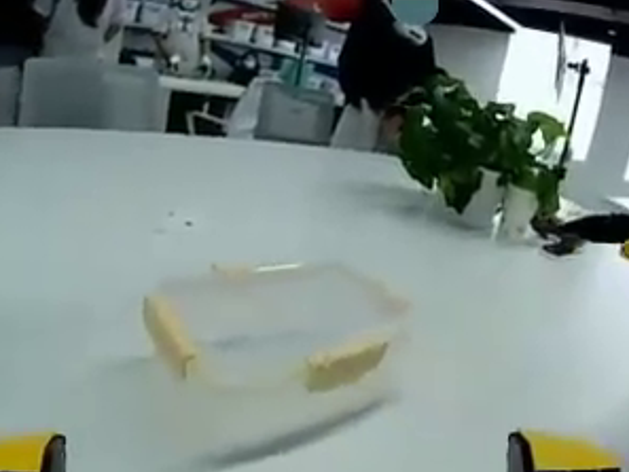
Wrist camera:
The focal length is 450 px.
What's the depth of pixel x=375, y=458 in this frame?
About 26.9 centimeters from the camera.
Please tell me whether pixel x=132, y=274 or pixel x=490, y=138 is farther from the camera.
That would be pixel x=490, y=138.
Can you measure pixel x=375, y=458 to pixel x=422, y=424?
5.8 centimeters
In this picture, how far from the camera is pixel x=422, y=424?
Somewhere near 31.1 centimeters.
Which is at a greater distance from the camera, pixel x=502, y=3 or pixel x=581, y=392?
Looks like pixel x=502, y=3.
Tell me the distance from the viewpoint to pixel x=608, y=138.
I'd say 477.5 centimeters.
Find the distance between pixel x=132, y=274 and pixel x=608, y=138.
I get 603.5 centimeters.
